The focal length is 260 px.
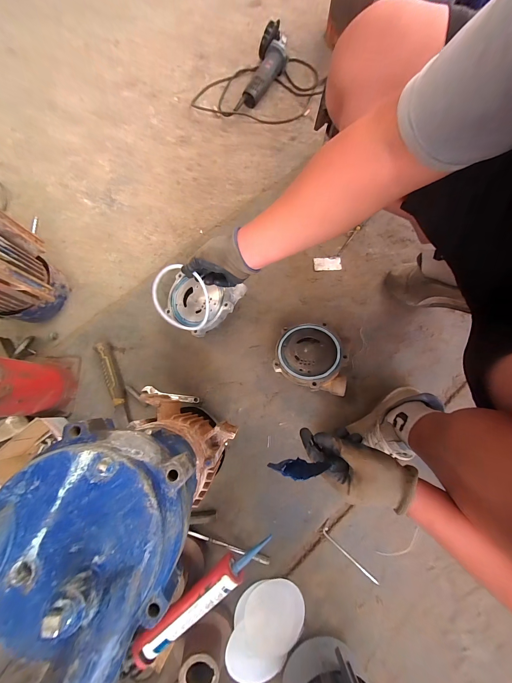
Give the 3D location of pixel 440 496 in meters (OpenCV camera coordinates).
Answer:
(0.250, 0.210, 0.347)

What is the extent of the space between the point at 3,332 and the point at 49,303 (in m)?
0.194

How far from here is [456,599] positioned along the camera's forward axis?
1.907 ft

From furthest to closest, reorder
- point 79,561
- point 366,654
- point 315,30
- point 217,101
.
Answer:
point 315,30 > point 217,101 > point 366,654 > point 79,561

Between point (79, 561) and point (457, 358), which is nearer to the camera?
point (79, 561)

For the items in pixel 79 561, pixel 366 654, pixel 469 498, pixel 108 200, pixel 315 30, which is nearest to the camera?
pixel 79 561

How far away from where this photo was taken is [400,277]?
2.303 feet

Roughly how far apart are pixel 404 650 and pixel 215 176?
132.2 centimetres

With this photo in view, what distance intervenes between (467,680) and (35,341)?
130.7cm

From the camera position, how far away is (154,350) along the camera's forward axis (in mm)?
684

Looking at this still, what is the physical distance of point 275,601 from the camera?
0.549 metres

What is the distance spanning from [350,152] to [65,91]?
4.057 feet

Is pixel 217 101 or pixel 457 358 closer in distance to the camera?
pixel 457 358

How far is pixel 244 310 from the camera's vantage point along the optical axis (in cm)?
70.9

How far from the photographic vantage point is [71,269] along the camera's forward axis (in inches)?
29.49

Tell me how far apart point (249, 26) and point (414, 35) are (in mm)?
1134

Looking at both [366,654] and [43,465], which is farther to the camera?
[366,654]

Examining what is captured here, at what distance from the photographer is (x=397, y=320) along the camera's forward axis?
0.712 m

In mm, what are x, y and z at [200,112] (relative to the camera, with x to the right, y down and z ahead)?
(-194, -799, 891)

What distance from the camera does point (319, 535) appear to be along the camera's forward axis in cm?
59.4

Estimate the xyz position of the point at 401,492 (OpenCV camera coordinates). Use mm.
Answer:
(202, 210, 355)

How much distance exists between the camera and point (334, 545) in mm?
589

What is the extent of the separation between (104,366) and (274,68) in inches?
44.61
